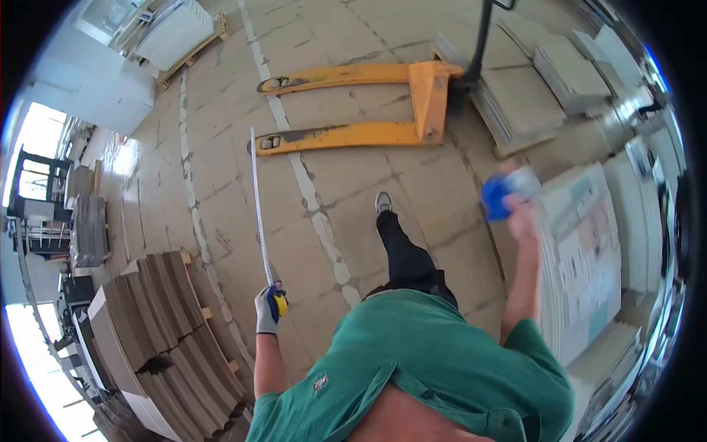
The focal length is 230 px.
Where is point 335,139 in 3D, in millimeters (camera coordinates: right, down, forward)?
(-54, -524, 1292)

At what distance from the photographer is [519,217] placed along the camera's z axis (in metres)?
0.34

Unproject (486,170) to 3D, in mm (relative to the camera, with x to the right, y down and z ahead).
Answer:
(895, -358, 1212)

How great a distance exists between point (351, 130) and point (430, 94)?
516 millimetres

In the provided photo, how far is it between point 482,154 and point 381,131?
0.66m

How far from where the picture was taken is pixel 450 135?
1.23 m

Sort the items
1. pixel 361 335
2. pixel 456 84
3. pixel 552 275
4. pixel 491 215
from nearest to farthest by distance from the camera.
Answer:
pixel 361 335 < pixel 491 215 < pixel 552 275 < pixel 456 84

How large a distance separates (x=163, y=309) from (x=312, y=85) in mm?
1747

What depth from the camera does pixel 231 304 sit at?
4.696ft

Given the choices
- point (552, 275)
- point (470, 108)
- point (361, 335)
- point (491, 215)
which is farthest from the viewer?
point (470, 108)

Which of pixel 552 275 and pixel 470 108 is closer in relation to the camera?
pixel 552 275

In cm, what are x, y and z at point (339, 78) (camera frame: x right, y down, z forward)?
(-3.9, -101.4, 131.0)

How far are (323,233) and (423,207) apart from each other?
0.62 meters

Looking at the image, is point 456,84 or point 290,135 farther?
point 290,135

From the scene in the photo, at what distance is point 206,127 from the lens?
1469 millimetres

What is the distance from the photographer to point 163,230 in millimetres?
1523

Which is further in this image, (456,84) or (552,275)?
(456,84)

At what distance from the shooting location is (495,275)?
3.757ft

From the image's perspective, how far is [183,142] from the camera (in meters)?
1.50

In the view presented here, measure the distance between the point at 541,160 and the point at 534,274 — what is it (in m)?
1.14

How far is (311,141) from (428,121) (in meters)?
0.71

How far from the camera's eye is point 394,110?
4.206 feet

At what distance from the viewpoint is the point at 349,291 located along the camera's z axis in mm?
1307
